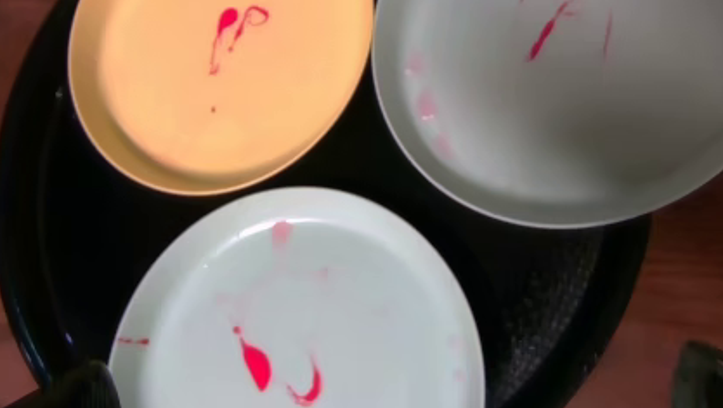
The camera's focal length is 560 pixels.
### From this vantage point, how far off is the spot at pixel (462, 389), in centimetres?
approximately 24.7 cm

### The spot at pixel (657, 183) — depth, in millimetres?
approximately 231 mm

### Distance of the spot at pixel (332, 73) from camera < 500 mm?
yep

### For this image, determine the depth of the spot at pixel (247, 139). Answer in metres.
approximately 0.307 m

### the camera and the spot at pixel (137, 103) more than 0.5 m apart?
nope

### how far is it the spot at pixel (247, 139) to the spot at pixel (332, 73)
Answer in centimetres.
approximately 5.8 cm

